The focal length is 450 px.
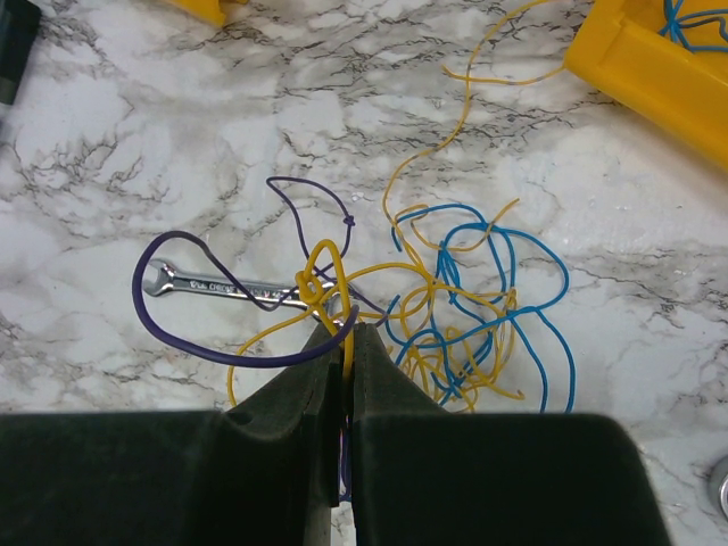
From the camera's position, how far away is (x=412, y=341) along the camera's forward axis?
0.818 feet

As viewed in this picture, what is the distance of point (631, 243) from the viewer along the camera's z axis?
221mm

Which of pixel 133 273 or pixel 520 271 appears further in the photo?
pixel 133 273

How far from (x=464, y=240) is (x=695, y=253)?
0.110 metres

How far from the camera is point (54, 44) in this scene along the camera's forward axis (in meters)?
0.324

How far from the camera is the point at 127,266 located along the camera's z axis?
0.993ft

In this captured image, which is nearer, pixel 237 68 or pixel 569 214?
pixel 569 214

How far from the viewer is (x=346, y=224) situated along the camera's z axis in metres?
0.261

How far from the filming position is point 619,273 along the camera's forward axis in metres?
0.222

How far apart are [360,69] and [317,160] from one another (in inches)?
2.30

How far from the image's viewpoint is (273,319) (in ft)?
0.894

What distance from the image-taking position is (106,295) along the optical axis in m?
0.307

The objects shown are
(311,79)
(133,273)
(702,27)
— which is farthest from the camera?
(133,273)

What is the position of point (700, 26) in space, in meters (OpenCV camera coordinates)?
(0.159, -0.118, 0.211)

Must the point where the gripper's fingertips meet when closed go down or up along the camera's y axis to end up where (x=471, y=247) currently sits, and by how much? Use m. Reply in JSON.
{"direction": "up", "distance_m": 0.035}

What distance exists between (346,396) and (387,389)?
11 mm

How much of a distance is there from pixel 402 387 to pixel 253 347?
203mm

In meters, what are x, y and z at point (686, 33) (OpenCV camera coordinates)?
(0.153, -0.116, 0.212)

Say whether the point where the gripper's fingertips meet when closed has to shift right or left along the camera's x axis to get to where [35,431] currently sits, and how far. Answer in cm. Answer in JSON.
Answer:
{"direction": "left", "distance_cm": 1.9}

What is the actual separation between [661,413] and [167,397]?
286mm

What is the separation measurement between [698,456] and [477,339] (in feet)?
0.381

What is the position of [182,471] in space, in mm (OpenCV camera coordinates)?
(-13, 14, 31)

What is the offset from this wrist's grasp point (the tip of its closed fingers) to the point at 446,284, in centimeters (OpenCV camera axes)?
(5.0, -1.4, 9.6)

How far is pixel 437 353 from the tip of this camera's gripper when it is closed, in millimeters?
108

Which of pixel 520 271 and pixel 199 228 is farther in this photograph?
pixel 199 228

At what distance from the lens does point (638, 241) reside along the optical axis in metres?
0.220

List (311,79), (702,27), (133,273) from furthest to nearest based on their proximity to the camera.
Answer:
(133,273) → (311,79) → (702,27)
